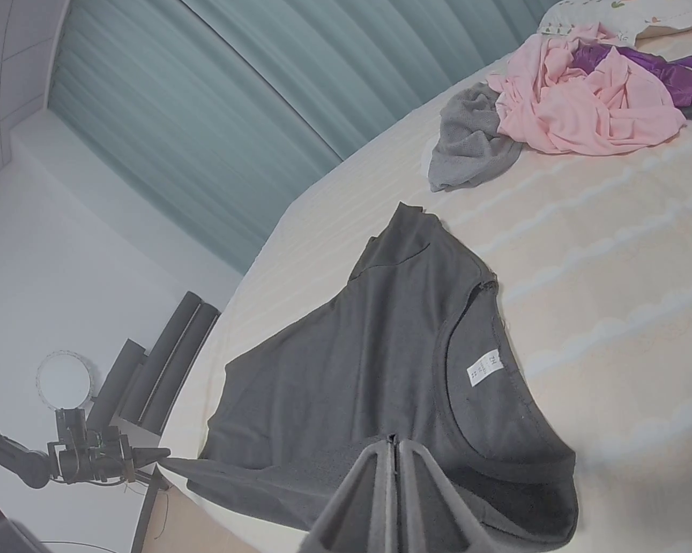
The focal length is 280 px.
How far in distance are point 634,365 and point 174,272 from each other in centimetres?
288.1

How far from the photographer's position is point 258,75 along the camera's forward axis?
1.438 meters

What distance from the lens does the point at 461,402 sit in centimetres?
19.6

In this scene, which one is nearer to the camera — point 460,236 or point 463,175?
point 460,236

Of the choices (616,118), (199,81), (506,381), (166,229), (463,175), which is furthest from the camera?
(166,229)

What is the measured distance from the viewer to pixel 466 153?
1.255 feet

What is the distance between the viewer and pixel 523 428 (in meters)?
0.145

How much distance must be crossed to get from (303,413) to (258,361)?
0.222 meters

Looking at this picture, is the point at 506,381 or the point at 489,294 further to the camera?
the point at 489,294

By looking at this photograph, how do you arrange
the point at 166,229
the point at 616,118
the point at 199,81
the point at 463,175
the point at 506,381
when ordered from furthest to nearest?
the point at 166,229
the point at 199,81
the point at 463,175
the point at 616,118
the point at 506,381

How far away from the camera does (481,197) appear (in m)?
0.351

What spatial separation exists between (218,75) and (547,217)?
198.2cm

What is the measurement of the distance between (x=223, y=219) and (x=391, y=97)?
1721 millimetres

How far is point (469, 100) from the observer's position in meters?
0.368

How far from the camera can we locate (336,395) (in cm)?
30.4

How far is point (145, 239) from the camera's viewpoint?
227.3cm

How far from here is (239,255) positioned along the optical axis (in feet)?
8.971

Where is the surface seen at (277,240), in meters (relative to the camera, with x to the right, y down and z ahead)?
(-0.297, -0.159, 1.213)

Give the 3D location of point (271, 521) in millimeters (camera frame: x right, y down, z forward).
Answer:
(-95, 269, 241)

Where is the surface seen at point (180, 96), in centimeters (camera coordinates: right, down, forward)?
(-115.4, -122.5, 160.3)

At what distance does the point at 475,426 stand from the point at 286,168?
1.959 metres

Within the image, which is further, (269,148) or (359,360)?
(269,148)

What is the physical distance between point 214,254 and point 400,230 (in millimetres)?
2791
